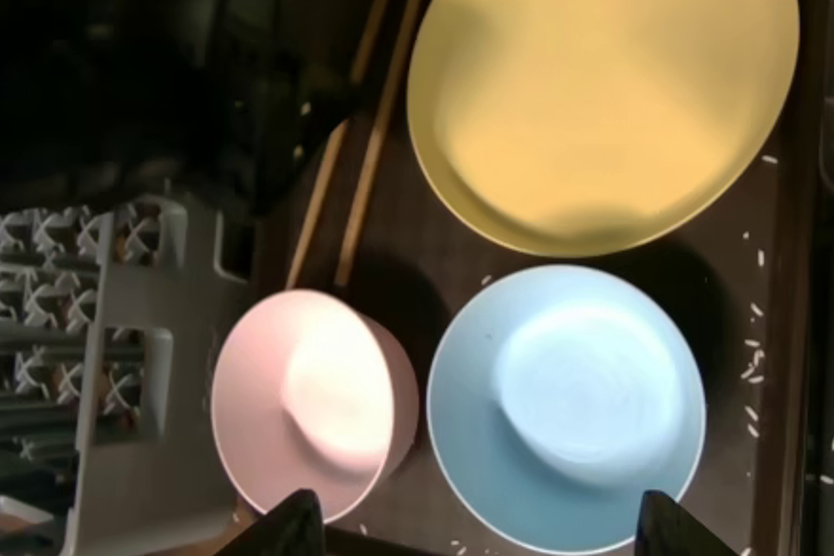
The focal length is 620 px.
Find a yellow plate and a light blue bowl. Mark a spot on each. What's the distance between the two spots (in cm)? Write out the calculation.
Yellow plate: at (598, 90), depth ≈ 30.2 cm
Light blue bowl: at (563, 386), depth ≈ 29.8 cm
Offset in the image plane ≈ 14.6 cm
Depth offset = 30.2 − 29.8 = 0.4 cm
Distance = √(offset in the image plane² + depth offset²) = √(14.6² + 0.4²) = 14.6 cm
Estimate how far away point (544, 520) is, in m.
0.278
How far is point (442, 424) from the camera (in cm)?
28.7
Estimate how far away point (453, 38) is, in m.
0.329
